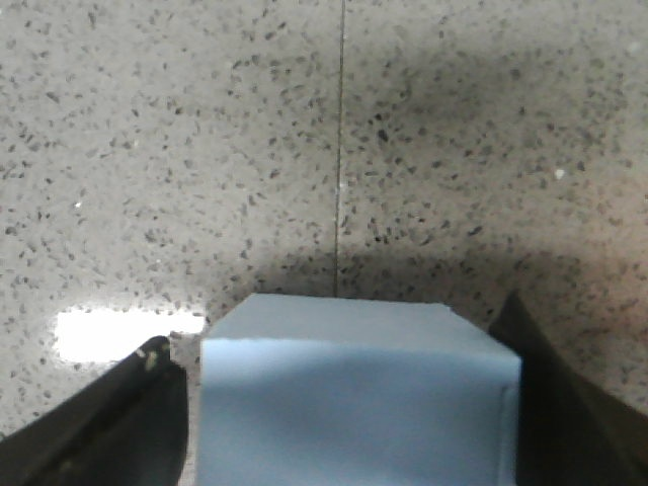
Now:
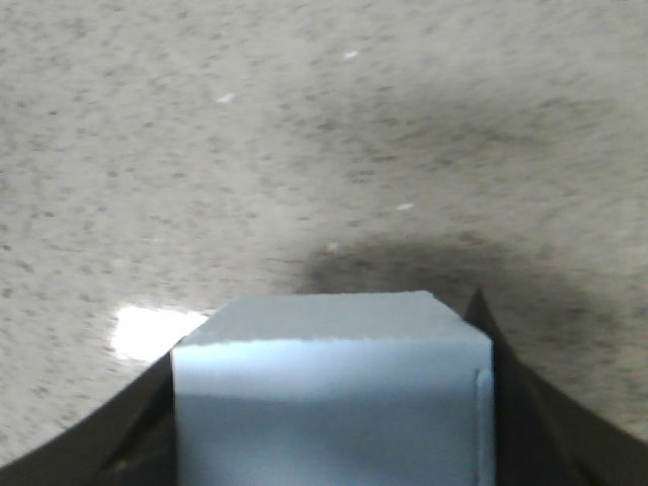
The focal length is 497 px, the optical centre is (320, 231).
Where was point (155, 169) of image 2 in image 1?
out of view
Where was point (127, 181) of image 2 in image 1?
out of view
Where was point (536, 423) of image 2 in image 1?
on the gripper
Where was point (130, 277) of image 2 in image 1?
out of view
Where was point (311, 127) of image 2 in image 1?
out of view
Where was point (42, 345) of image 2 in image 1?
out of view
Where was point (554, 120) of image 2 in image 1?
[247, 88]
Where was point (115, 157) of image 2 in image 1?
out of view
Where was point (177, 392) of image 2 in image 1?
on the gripper
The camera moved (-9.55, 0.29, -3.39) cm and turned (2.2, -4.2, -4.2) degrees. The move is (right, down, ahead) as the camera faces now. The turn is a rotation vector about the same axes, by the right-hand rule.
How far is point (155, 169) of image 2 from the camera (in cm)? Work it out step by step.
Same point in image 1: out of view, so can't triangulate
Depth: about 19.7 cm
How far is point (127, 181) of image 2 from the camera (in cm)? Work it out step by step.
Same point in image 1: out of view, so can't triangulate
Depth: about 19.7 cm
